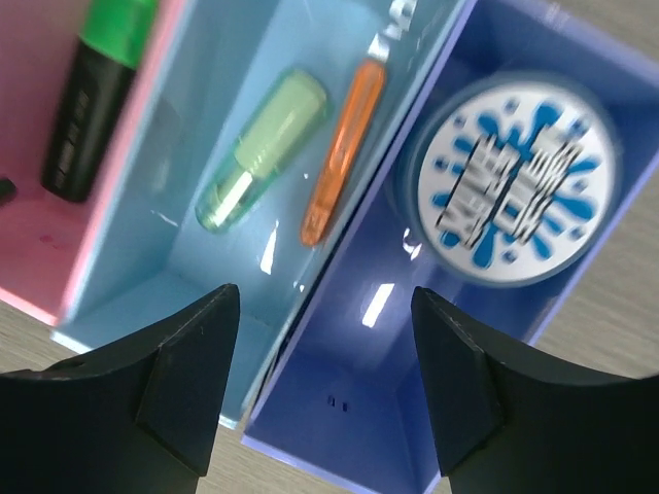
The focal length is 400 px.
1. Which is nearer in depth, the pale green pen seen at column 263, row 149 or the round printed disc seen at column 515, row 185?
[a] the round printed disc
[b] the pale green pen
a
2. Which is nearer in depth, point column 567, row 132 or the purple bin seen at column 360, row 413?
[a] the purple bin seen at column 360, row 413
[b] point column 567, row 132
b
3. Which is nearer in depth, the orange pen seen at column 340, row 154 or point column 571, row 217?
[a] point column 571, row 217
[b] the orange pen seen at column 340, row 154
a
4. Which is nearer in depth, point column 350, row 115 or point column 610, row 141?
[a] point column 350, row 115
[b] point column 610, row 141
b
